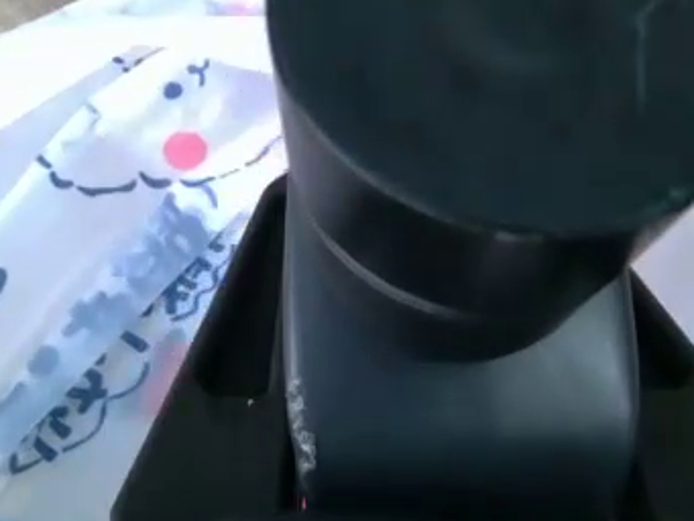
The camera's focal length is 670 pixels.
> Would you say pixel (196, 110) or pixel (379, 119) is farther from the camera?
Pixel (196, 110)
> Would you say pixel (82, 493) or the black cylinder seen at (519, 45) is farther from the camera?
Pixel (82, 493)
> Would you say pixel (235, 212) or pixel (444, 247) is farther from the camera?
Pixel (235, 212)
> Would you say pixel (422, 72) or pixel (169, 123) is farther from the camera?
Pixel (169, 123)
